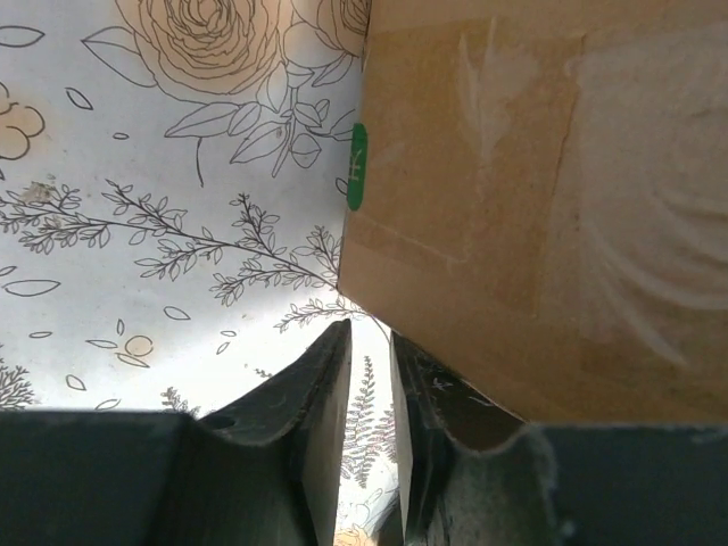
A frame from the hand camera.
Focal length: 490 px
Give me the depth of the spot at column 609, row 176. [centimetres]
7.3
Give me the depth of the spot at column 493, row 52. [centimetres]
8.9
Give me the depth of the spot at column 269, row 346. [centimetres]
16.5
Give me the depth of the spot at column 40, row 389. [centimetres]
13.5
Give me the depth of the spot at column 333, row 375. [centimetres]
11.3
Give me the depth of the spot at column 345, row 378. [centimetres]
14.8
